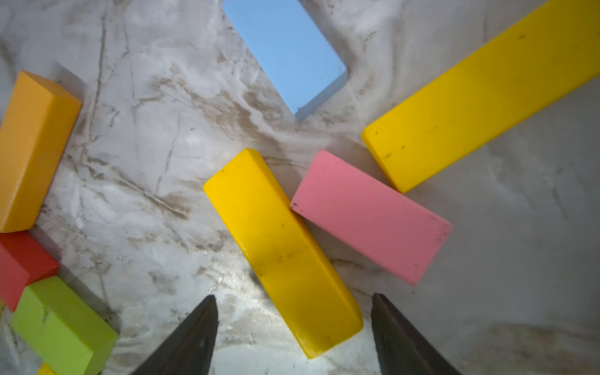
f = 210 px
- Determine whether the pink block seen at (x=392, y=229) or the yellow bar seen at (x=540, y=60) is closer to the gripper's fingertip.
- the pink block
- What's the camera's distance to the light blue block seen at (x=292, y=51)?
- 9.1 centimeters
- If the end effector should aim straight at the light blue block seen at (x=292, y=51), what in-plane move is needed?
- left 0.2 centimeters; up 9.6 centimeters
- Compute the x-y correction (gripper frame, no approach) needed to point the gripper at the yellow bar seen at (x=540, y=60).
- right 8.6 centimeters; up 9.2 centimeters
